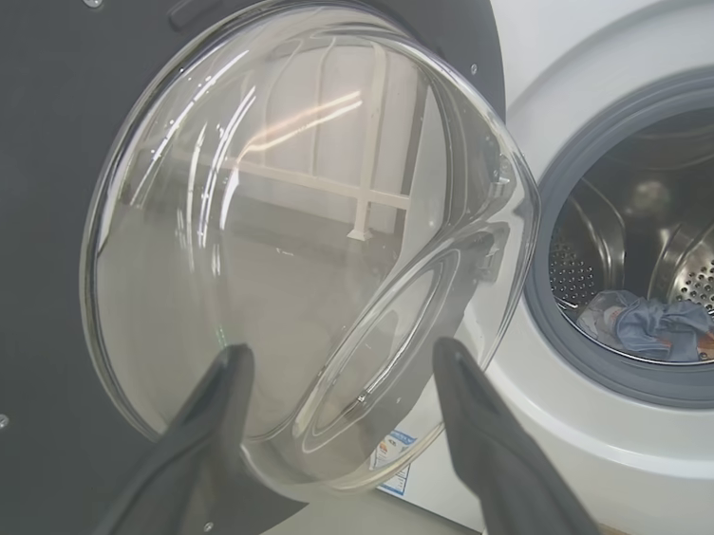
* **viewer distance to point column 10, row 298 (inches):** 6.9
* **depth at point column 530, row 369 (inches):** 21.0
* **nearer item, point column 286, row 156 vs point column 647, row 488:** point column 286, row 156
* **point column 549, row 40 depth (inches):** 16.7
